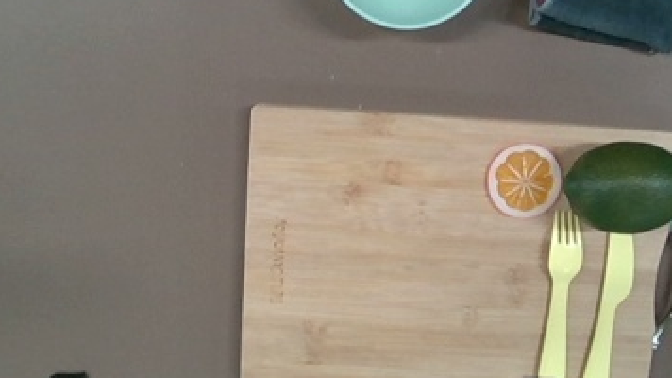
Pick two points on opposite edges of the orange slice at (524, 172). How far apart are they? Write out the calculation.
Physical size ≈ 5.6 cm
Edges: (524, 144), (524, 216)
Size in the image = 216 - 144 = 72 px
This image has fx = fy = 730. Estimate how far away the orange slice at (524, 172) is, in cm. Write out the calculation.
Distance from the camera = focal length * physical size / size in the image = 730 * 5.6 / 72 = 56.8 cm
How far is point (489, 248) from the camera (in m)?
0.57
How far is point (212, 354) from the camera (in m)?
0.60
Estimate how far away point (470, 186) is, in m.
0.57
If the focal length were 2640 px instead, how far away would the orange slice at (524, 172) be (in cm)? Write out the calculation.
Distance from the camera = focal length * physical size / size in the image = 2640 * 5.6 / 72 = 205.3 cm
